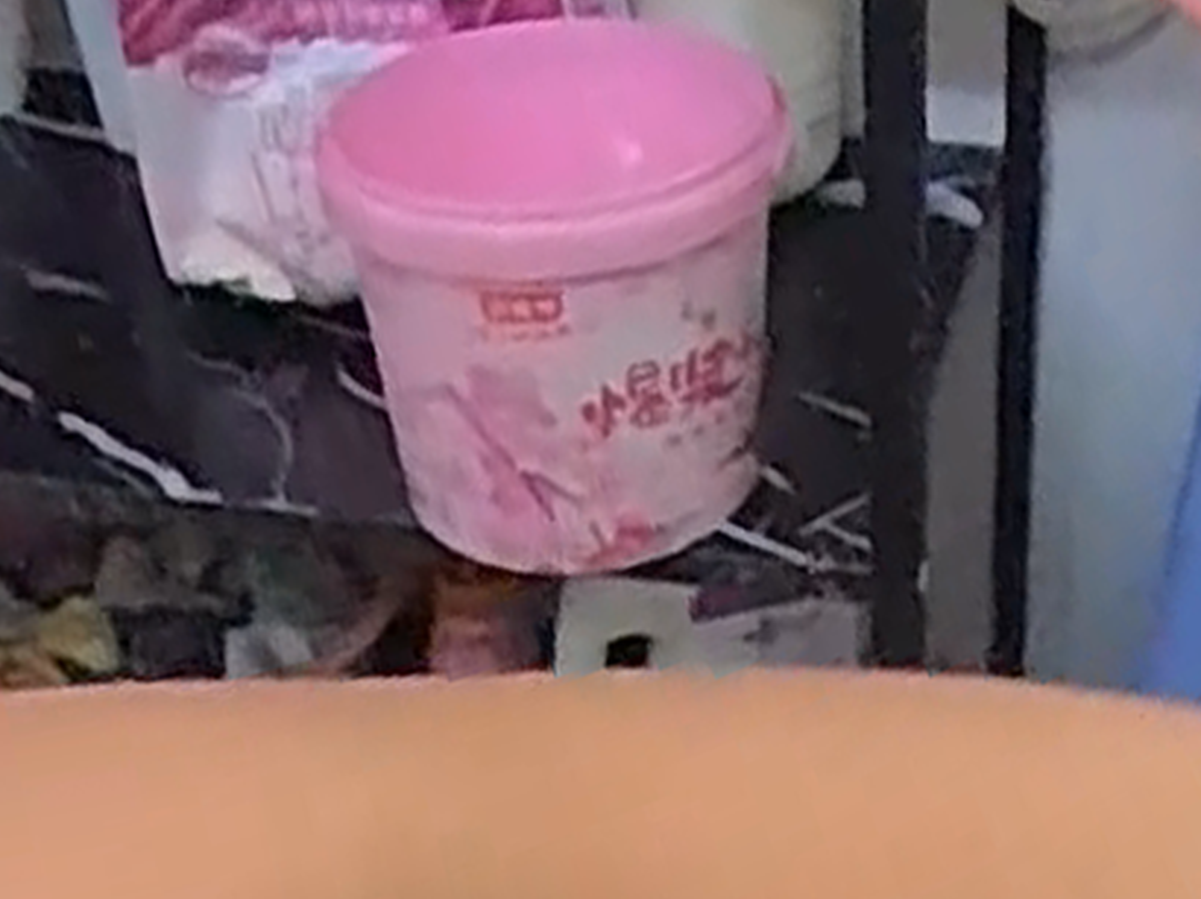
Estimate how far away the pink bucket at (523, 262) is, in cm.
66.3
